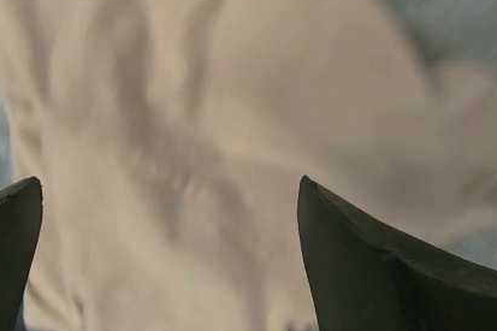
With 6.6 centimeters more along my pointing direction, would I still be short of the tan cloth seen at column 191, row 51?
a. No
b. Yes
b
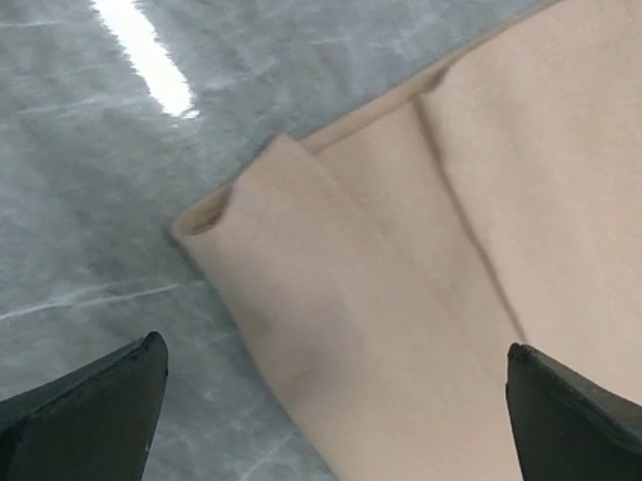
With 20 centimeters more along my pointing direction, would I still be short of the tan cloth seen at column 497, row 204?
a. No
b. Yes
a
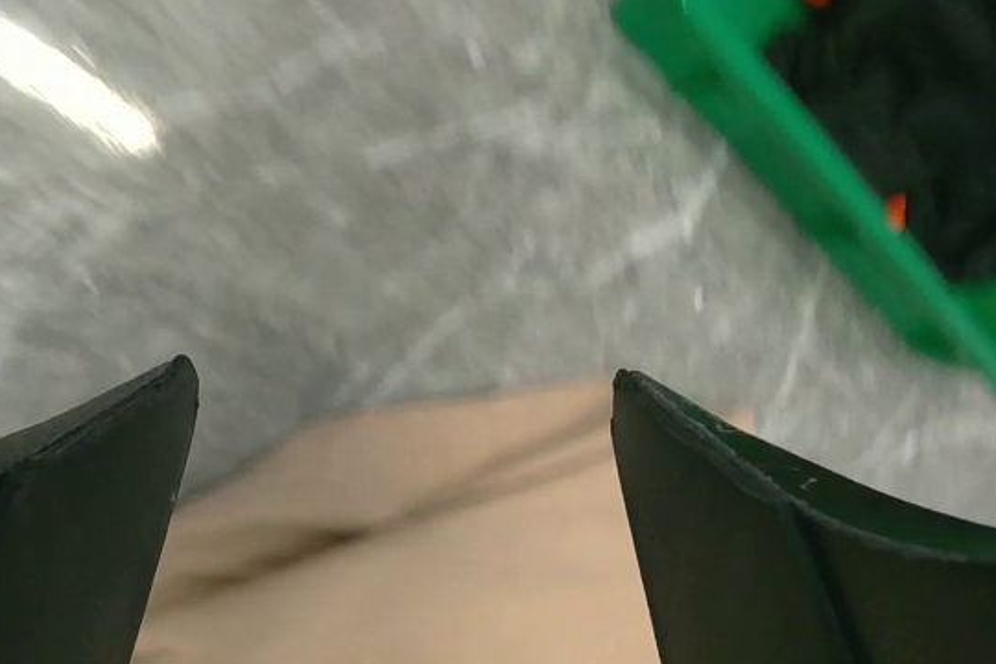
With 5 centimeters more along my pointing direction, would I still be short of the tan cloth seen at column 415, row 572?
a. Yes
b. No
b
